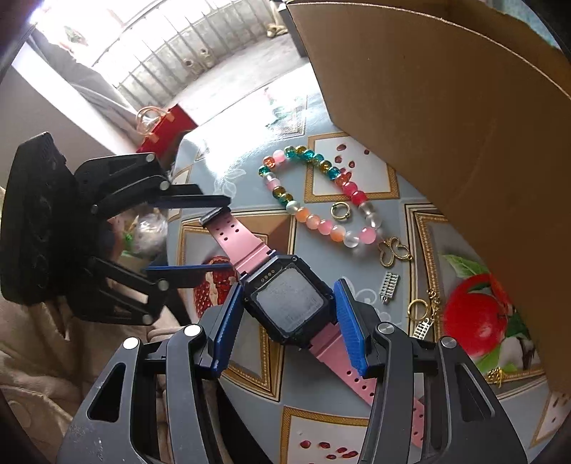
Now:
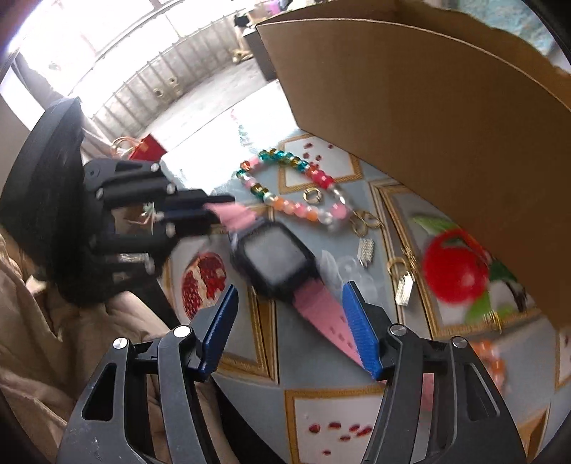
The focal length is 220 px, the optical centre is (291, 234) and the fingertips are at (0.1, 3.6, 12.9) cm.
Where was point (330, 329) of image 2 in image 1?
[337, 365]
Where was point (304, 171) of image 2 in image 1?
[334, 180]
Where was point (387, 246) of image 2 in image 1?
[412, 283]
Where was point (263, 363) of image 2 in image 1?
[267, 379]
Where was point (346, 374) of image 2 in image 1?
[344, 402]
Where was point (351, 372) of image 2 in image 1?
[349, 401]
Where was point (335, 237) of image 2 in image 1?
[358, 263]
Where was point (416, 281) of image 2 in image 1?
[433, 327]
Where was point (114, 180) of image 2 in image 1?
[108, 182]
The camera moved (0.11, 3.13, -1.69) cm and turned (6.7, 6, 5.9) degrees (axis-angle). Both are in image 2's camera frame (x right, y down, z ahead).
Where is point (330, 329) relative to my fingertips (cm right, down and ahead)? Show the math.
In image 1: (337, 365)
Lens distortion: too large to triangulate
Depth ~ 12.9 cm
Right of the camera ~ 2.5 cm
Down from the camera ~ 6.1 cm
Offset = (right, down, depth) - fingertips = (2.5, 6.1, 12.9) - (0.1, 3.6, 12.9) = (2.4, 2.5, 0.0) cm
If I closed now, would that point be between the fingertips? no
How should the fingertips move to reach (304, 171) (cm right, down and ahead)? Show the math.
In image 1: (334, 180)
Lens distortion: small
With the camera's turn undone = (334, 180) rotated by (-6.7, -6, -5.9) degrees = (306, 204)
Shift in y = 204 - 171 = 33 px
Pixels from centre = 204 - 234 = -30 px
Depth = (focal length * move down - pixels from centre * move ahead) / shift = (220 * 3.13 - (-30) * (-1.69)) / 33 = (688.6 - 50.7) / 33 = 637.9 / 33 = 19.3 cm
Right of the camera = (x - centre x) * depth / focal length = (304 - 291) * 19.3 / 220 = 1.1 cm
Down from the camera = (y - centre y) * depth / focal length = (171 - 234) * 19.3 / 220 = -5.5 cm
Offset = (right, down, depth) - fingertips = (1.1, -5.5, 19.3) - (0.1, 3.6, 12.9) = (1.0, -9.1, 6.4) cm
If I closed now, would that point be between the fingertips? no
